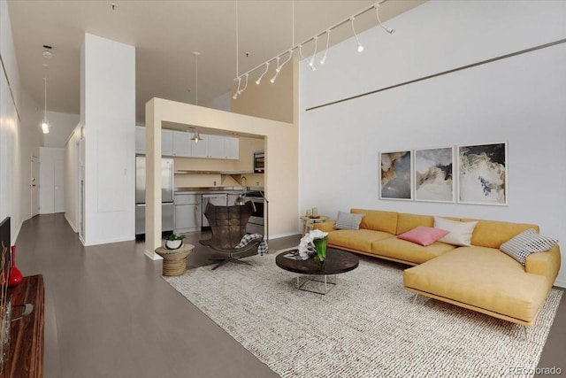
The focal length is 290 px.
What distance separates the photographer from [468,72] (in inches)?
160

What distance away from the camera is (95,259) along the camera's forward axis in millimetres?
4422

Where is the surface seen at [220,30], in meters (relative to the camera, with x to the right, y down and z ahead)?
(-1.13, -2.87, 5.27)

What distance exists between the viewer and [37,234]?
6.52 metres

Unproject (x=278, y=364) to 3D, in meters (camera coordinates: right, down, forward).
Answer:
(-0.03, 1.18, 1.95)

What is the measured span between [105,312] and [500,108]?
5112 millimetres

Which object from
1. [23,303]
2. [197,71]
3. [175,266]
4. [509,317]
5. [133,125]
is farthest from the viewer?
[197,71]

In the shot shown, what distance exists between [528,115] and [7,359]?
5.07m

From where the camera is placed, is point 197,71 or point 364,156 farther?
point 197,71

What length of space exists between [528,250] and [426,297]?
1142mm

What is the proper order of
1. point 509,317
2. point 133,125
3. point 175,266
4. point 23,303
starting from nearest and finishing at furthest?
point 23,303
point 509,317
point 175,266
point 133,125

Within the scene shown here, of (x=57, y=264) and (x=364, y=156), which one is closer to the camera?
(x=57, y=264)

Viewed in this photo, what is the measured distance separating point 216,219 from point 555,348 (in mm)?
3698

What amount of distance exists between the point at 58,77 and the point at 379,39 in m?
7.64

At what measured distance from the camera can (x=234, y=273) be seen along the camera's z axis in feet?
12.6

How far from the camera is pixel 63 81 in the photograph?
24.9 ft

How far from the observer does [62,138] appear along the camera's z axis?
10.6 meters

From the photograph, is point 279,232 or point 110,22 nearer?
point 110,22

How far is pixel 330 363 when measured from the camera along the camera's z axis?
1.96 meters

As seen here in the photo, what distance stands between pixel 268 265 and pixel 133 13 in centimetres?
450

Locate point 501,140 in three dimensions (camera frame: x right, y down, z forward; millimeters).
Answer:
(2841, -631, 3777)

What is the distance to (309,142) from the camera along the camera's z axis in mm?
6449

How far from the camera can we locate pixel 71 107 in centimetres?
981
